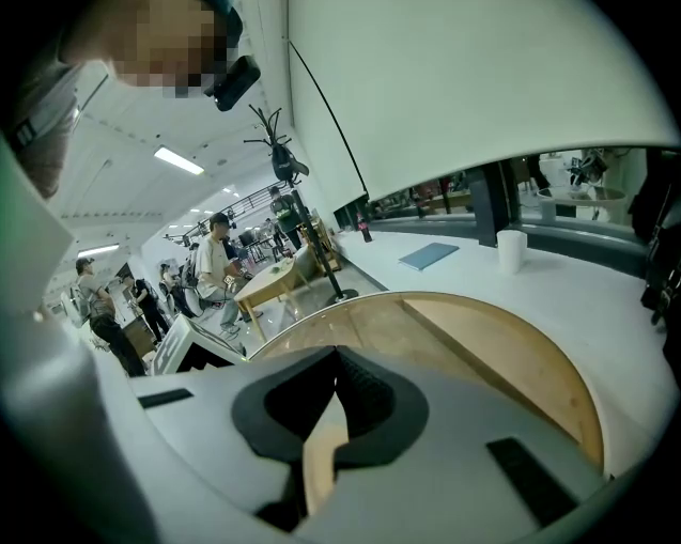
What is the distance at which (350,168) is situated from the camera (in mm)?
1194

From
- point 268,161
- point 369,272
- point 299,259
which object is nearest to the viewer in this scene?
point 369,272

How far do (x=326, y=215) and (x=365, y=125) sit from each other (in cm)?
221.1

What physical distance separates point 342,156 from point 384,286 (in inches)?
44.61

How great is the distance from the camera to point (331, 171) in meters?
1.66

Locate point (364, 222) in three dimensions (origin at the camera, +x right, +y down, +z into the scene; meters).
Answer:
(0.183, -0.382, 1.218)

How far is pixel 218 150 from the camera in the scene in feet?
7.34

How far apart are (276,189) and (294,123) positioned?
134.3 centimetres

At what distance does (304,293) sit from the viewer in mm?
1910

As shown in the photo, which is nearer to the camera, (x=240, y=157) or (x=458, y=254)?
(x=458, y=254)

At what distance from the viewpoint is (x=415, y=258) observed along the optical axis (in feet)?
2.15

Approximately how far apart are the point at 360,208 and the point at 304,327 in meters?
1.81

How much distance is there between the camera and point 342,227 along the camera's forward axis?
291.9 centimetres

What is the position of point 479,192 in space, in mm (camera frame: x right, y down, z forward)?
(472, -266, 418)

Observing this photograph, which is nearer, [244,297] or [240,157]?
[244,297]

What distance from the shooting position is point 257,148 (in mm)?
2907

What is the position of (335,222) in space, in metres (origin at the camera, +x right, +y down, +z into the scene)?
(-0.098, -0.911, 2.915)

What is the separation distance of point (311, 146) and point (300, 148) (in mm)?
788

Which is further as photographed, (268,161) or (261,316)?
(268,161)

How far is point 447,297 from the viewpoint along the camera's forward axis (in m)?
0.29

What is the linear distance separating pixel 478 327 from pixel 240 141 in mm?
4118

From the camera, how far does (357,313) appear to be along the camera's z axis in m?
0.43

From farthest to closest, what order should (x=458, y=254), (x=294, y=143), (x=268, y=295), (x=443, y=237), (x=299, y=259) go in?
(x=294, y=143), (x=299, y=259), (x=268, y=295), (x=443, y=237), (x=458, y=254)
